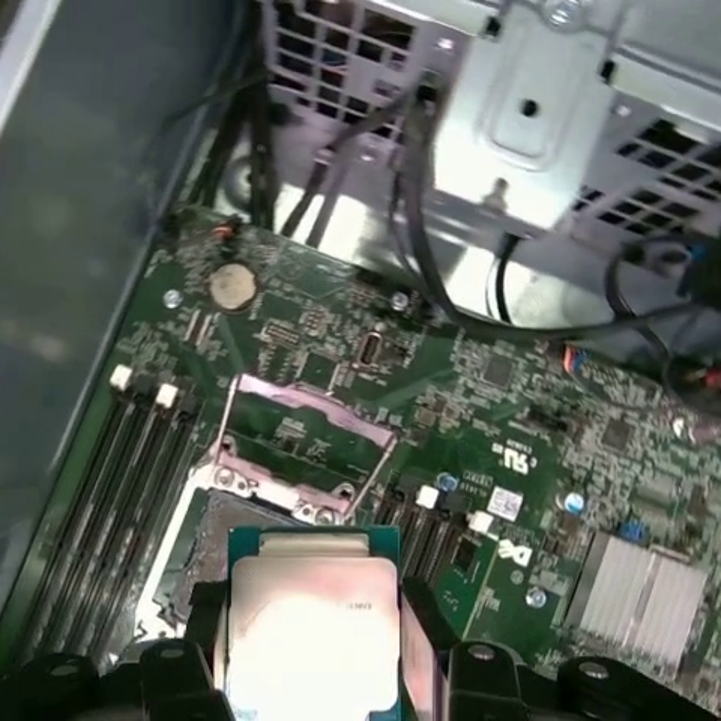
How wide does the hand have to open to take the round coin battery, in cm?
2.2 cm
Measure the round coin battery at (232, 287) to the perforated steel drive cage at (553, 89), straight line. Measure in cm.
14.1 cm
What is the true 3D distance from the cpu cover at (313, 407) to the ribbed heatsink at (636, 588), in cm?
15.3 cm
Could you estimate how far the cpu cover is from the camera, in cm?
26.1 cm
